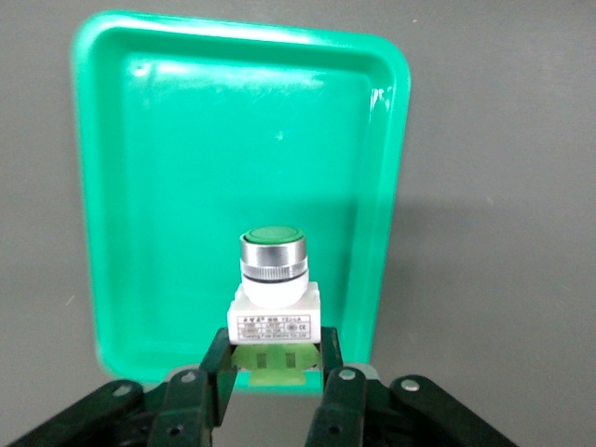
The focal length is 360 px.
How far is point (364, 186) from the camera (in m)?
0.332
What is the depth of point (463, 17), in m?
0.300
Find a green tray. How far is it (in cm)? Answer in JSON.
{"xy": [224, 129], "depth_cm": 32.0}
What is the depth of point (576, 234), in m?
0.359
